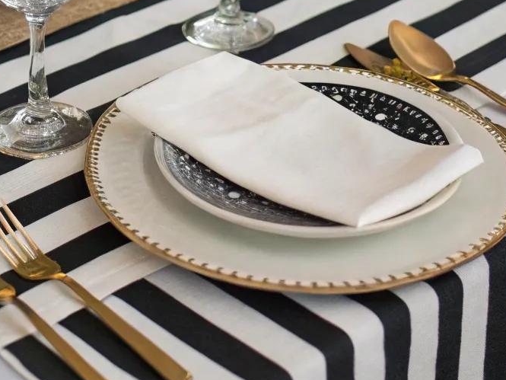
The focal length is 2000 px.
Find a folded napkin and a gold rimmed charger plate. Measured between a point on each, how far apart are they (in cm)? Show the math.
Folded napkin: at (296, 142), depth: about 135.3 cm
Gold rimmed charger plate: at (295, 256), depth: about 127.1 cm
Offset across the image: about 6.6 cm
Depth offset = 135.3 - 127.1 = 8.2 cm
Total distance = sqrt(offset across the image^2 + depth offset^2) = sqrt(6.6^2 + 8.2^2) = 10.5 cm
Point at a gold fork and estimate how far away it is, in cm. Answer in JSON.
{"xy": [49, 268], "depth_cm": 127.8}
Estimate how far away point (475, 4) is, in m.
1.666
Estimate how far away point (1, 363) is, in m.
1.222
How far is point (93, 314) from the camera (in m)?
1.257
